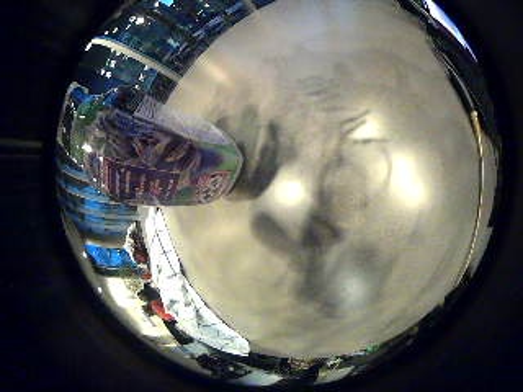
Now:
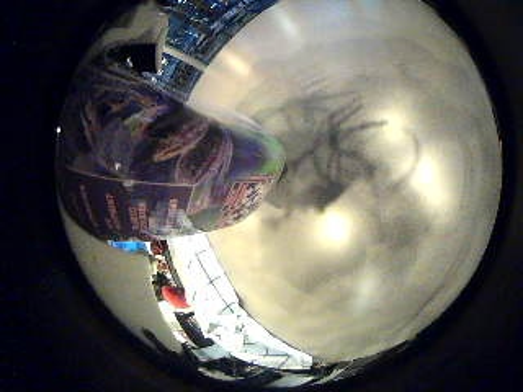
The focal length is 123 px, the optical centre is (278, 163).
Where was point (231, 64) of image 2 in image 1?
[184, 94]
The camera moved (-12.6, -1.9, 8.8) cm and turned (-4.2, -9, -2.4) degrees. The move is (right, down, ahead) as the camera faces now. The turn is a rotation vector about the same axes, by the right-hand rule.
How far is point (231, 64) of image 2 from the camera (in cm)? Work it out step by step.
Same point in image 1: (184, 94)
Lens distortion: too large to triangulate
Depth ≈ 22.2 cm
